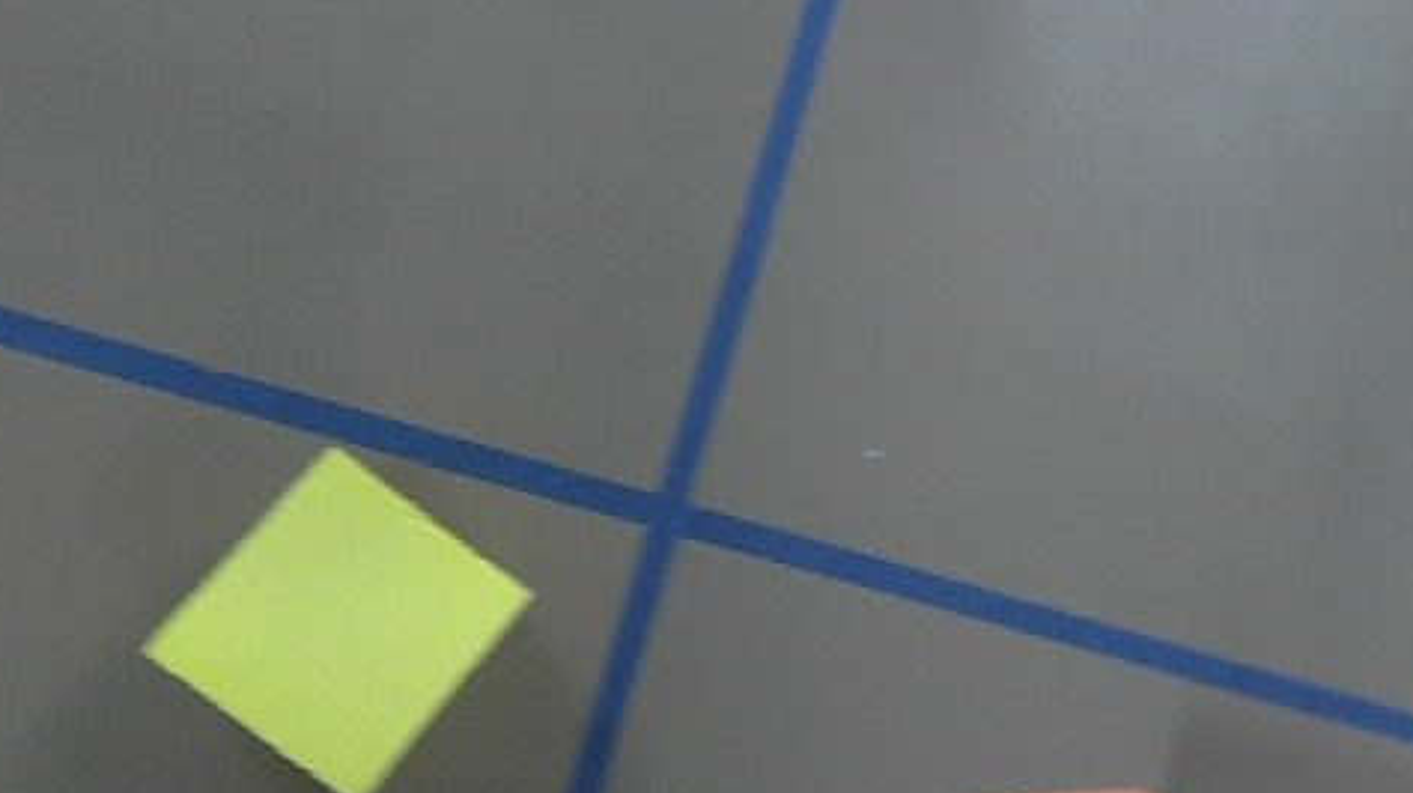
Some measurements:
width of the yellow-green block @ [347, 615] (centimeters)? Around 6 cm
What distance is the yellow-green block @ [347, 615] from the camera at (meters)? Around 0.32 m
